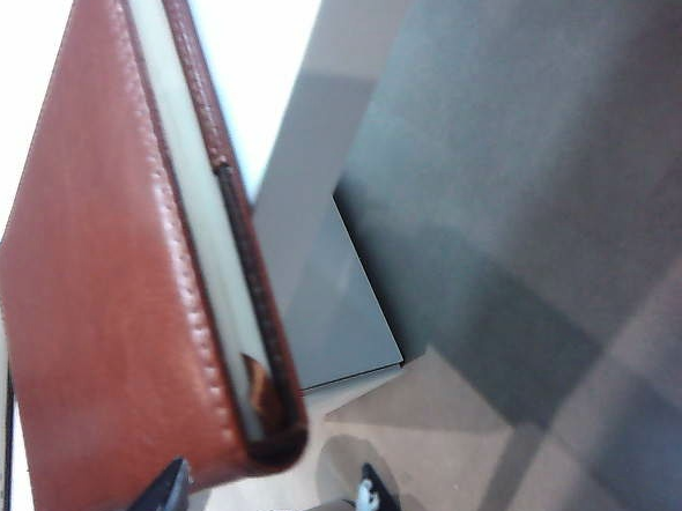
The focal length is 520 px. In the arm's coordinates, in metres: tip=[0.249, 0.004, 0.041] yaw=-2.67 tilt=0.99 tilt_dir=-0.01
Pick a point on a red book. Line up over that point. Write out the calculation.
Red book: at (117, 282)
Where the gripper would land: (269, 462)
Error right in the image: about -0.066 m
Error up in the image: about 0.023 m
Image right, in the arm's axes = (cos(yaw), sin(yaw)) = (cos(-2.67), sin(-2.67)) = (-0.891, -0.454)
Image up, in the arm's axes = (-sin(yaw), cos(yaw)) = (0.454, -0.891)
Move = error right * image right + error up * image up = -0.066 * (-0.891, -0.454) + 0.023 * (0.454, -0.891) = (0.069, 0.009) m
Goal = tip + move = (0.249, 0.004) + (0.069, 0.009) = (0.318, 0.013) m
Length of the move = sqrt(0.069^2 + 0.009^2) = 0.070 m
Lined up already (within 0.02 m)? 0.070 >= 0.02, so no
